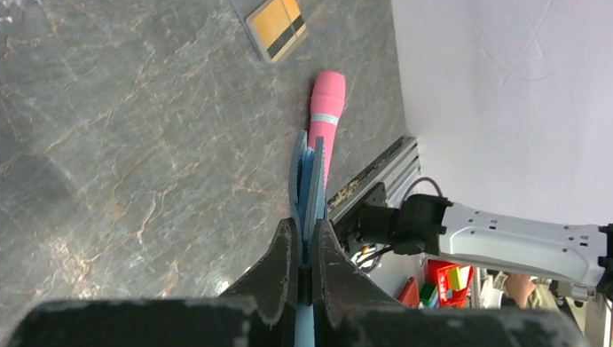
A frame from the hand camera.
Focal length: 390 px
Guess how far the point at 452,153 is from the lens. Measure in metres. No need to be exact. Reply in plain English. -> The camera is 0.84 m from the point at 452,153.
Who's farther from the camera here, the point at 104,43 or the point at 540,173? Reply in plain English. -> The point at 540,173 is farther.
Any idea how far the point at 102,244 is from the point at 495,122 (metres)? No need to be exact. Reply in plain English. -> Best guess: 0.73 m.
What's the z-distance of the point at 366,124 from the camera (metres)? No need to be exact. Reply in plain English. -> Close to 0.67 m.
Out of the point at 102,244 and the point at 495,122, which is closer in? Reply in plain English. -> Going with the point at 102,244.
